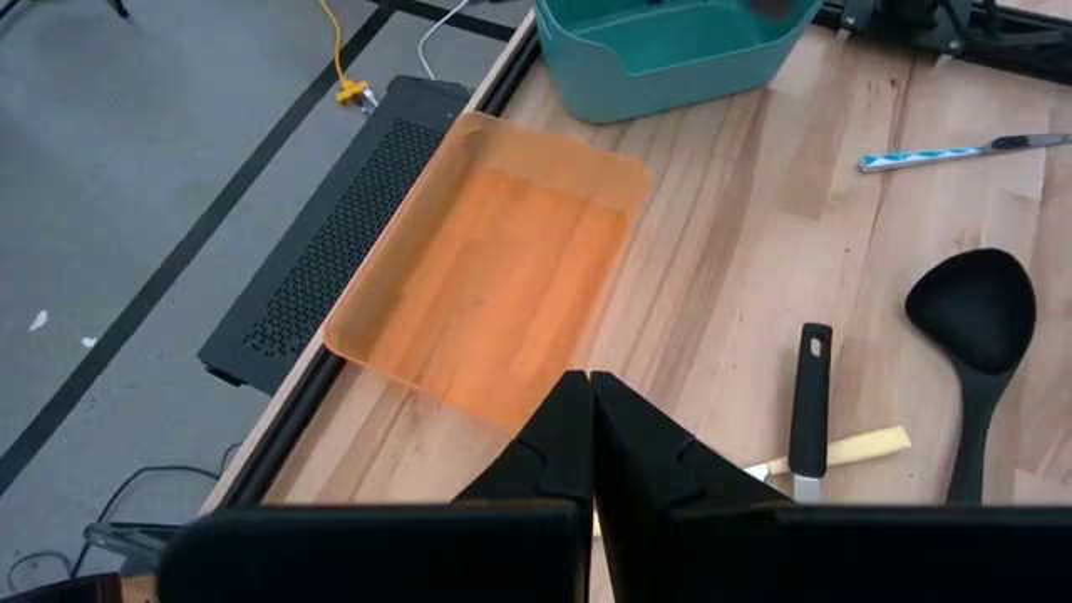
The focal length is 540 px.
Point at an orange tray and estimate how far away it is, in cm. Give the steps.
Position in the image: (463, 312)
Opposite edges: (429, 392), (544, 135)
Apparent size = sqrt((544 - 429)^2 + (392 - 135)^2) = 282 px
Actual size ≈ 25.6 cm
Depth = focal length * actual size / apparent size = 540 * 25.6 / 282 = 49.0 cm
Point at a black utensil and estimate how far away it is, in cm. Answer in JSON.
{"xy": [968, 304], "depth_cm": 43.1}
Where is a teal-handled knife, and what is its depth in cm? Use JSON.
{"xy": [1029, 141], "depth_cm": 53.7}
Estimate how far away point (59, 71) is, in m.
1.87
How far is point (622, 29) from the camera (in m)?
0.62
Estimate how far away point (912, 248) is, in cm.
49.8
